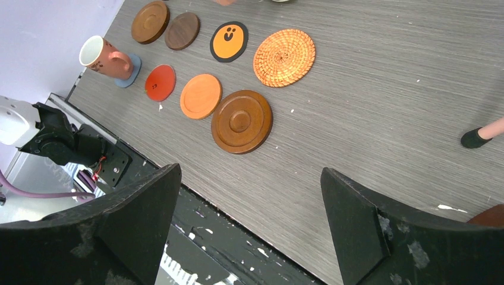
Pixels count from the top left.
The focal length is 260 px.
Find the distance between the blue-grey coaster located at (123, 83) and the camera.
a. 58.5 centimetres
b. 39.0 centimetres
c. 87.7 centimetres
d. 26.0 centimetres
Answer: a
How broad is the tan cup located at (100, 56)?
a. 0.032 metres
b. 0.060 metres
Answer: b
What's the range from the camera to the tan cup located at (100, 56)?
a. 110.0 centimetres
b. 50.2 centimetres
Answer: b
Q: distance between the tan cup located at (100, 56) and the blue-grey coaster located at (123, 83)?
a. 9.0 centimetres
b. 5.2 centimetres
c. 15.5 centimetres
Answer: a
